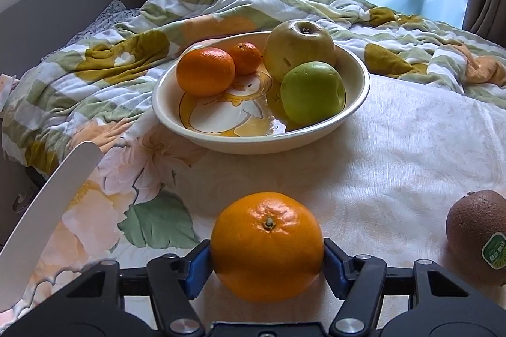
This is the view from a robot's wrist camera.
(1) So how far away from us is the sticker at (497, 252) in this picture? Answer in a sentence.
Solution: The camera is 0.11 m from the sticker at (497, 252).
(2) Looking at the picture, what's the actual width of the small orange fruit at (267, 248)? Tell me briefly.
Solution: Around 0.05 m across.
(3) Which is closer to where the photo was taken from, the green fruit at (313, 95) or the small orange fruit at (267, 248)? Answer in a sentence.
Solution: The closer one is the small orange fruit.
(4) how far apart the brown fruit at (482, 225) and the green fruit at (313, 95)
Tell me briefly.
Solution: Close to 0.14 m.
